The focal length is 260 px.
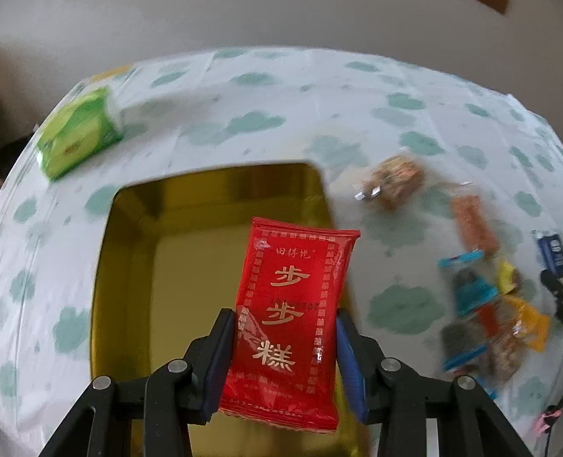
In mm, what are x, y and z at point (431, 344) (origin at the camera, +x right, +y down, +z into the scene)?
(126, 94, 179)

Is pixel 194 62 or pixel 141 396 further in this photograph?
pixel 194 62

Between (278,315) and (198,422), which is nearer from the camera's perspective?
(198,422)

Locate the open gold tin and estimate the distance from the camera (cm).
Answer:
(136, 257), 21.5 cm

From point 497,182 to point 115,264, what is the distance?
45.0 centimetres

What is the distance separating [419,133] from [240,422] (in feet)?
1.237

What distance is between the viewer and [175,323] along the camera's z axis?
19.0 cm

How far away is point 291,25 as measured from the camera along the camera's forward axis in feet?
2.817

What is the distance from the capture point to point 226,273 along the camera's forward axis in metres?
0.212

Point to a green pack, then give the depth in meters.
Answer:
(80, 137), 0.259 meters

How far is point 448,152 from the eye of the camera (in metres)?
0.290

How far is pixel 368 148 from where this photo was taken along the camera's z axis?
0.932ft

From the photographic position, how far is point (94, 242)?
0.226 m

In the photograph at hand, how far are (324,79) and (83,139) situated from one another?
1.176 feet

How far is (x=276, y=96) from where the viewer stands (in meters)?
0.334

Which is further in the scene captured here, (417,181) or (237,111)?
(237,111)

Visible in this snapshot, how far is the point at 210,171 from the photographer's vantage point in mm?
203

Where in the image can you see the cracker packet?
[550, 253]

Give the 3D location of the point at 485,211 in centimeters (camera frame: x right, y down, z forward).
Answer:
(24.3, -2.6, 24.6)

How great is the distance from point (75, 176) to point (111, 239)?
190mm

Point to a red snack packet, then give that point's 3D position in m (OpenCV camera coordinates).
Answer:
(291, 300), at (0.004, 0.031, 0.111)
